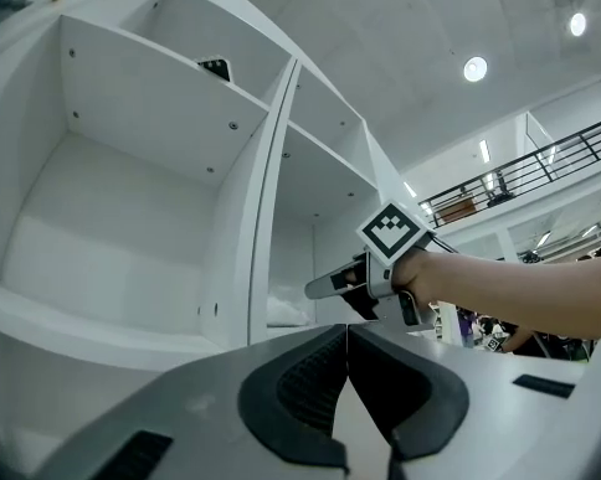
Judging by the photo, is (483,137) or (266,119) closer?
(266,119)

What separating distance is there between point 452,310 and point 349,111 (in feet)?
5.362

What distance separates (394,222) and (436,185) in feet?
19.253

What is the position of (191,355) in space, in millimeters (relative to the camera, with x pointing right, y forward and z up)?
(-83, 122, -83)

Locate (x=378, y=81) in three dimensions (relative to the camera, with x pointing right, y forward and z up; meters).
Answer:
(1.480, 2.992, 3.395)

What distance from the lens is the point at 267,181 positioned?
0.215 m

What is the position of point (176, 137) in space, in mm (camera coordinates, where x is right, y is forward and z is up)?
(-221, 284, 172)

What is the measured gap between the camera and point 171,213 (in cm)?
33.6

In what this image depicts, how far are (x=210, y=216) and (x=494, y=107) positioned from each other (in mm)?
5914

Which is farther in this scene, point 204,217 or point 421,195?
point 421,195

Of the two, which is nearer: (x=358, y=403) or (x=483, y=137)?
(x=358, y=403)

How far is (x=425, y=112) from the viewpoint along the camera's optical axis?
129.54 inches

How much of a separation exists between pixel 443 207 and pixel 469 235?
0.916 meters

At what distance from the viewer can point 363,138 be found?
486 millimetres

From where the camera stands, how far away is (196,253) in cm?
34.3

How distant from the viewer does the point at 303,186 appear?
40.7cm

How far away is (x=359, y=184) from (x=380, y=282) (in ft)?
0.868

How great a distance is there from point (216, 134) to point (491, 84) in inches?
222.85

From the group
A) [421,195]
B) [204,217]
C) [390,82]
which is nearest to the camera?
[204,217]

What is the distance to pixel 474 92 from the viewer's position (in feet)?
7.787

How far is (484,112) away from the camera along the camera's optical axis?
2.537 metres

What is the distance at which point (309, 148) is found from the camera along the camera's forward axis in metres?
0.310

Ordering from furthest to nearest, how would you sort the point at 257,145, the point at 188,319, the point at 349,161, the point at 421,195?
the point at 421,195, the point at 349,161, the point at 188,319, the point at 257,145
